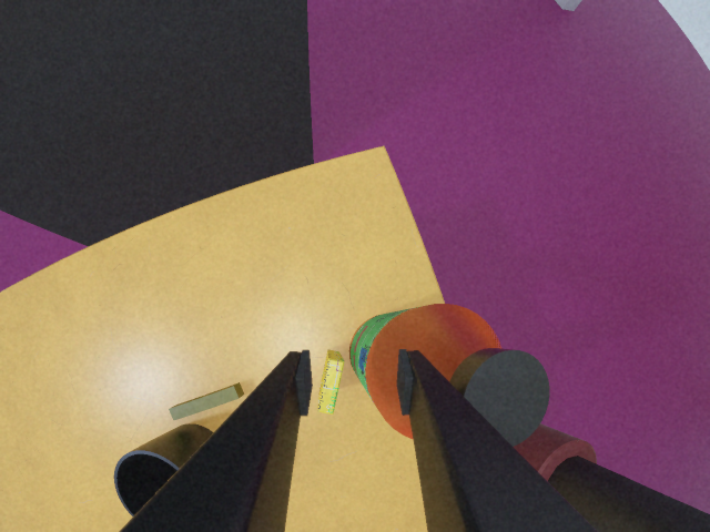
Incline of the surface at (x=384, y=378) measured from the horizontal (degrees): 63
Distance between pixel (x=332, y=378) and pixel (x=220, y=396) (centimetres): 10.9
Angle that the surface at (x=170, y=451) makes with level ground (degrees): 89
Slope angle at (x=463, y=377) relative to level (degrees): 90
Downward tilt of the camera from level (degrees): 79
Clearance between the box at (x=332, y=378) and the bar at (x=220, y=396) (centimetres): 6.4
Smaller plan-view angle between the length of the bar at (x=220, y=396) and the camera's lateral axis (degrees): 23
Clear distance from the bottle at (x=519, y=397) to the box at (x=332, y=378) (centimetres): 0.8
